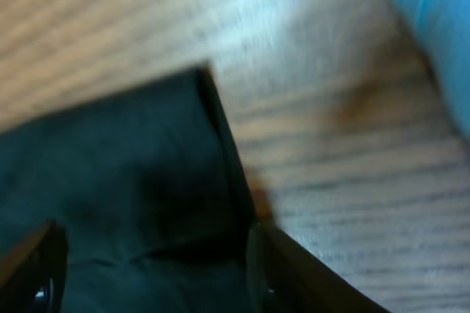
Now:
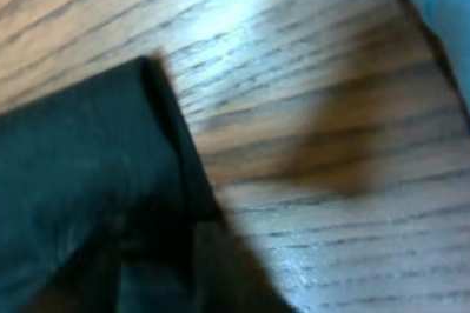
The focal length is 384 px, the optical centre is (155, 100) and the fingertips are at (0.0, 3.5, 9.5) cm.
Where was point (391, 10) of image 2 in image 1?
[390, 32]
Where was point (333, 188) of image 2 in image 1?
[339, 177]
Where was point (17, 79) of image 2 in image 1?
[72, 77]
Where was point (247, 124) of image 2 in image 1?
[268, 121]
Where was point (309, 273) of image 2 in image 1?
[316, 248]
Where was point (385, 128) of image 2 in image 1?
[384, 128]
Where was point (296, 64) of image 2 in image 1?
[311, 72]
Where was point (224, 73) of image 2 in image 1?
[249, 78]
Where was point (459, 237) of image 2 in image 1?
[443, 219]
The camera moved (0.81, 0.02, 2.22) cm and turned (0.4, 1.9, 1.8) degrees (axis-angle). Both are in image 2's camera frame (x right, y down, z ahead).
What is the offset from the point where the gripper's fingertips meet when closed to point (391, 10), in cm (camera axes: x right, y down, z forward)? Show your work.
Same point in image 1: (390, 32)
Lens distortion: small
Corrected for the turn = (390, 32) rotated by (-0.4, -1.9, -1.8) degrees = (370, 29)
Parallax in x = 370 - 391 = -21 px
Pixels from centre = 370 - 155 = 215 px
Depth = (focal length * move right - pixels from centre * move ahead) / parallax = (384 * 0.81 - 215 * 2.22) / (-21) = (311.04 - 477.3) / (-21) = -166.26 / (-21) = 7.9 cm
Right of the camera = (x - centre x) * depth / focal length = (391 - 155) * 7.9 / 384 = 4.9 cm
Down from the camera = (y - centre y) * depth / focal length = (10 - 100) * 7.9 / 384 = -1.9 cm
From the fingertips = (right, down, depth) - fingertips = (4.9, -1.9, 7.9) - (0.0, 3.5, 9.5) = (4.9, -5.4, -1.6) cm
Between the fingers? no
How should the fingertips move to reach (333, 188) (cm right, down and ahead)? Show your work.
Same point in image 1: (339, 177)
Lens distortion: small
Corrected for the turn = (339, 177) rotated by (-0.4, -1.9, -1.8) degrees = (326, 173)
Parallax in y = 173 - 188 = -15 px
Pixels from centre = 173 - 100 = 73 px
Depth = (focal length * move down - pixels from centre * move ahead) / parallax = (384 * 0.02 - 73 * 2.22) / (-15) = (7.68 - 162.06) / (-15) = -154.38 / (-15) = 10.3 cm
Right of the camera = (x - centre x) * depth / focal length = (333 - 155) * 10.3 / 384 = 4.8 cm
Down from the camera = (y - centre y) * depth / focal length = (188 - 100) * 10.3 / 384 = 2.4 cm
From the fingertips = (right, down, depth) - fingertips = (4.8, 2.4, 10.3) - (0.0, 3.5, 9.5) = (4.8, -1.1, 0.8) cm
Between the fingers? maybe
